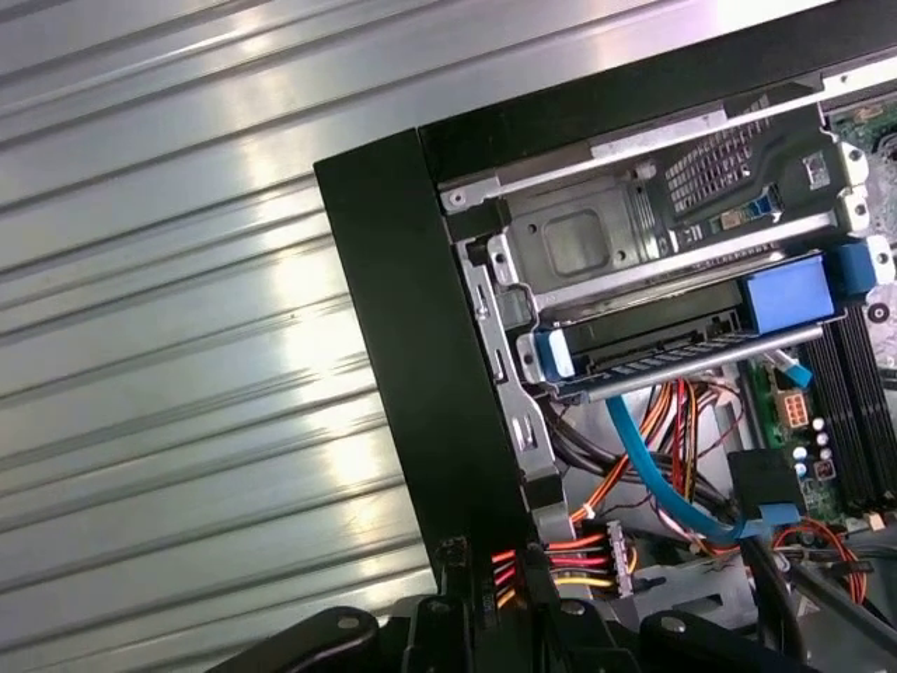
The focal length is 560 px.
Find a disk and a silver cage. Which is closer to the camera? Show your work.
Disk: pixel (659, 341), depth ~ 19.8 cm
Silver cage: pixel (589, 246), depth ~ 34.7 cm
Compare the depths: 19.8 < 34.7
Answer: disk
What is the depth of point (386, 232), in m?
0.18
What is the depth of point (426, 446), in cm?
18.2
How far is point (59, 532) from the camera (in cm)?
36.9
